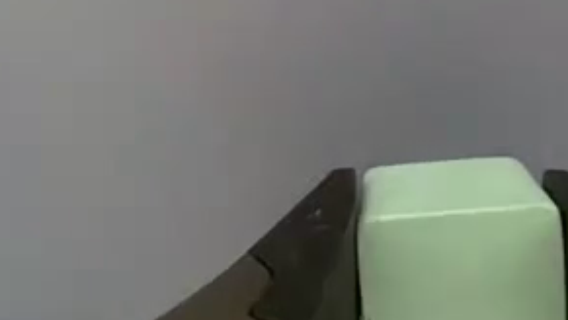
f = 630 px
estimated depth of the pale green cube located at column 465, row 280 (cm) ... 8.7
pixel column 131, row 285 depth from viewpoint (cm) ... 12.1
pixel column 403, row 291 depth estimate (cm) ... 8.9
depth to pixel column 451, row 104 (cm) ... 10.3
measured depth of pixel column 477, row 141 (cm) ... 10.4
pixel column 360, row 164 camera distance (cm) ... 10.8
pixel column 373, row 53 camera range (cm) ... 10.3
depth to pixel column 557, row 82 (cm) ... 9.9
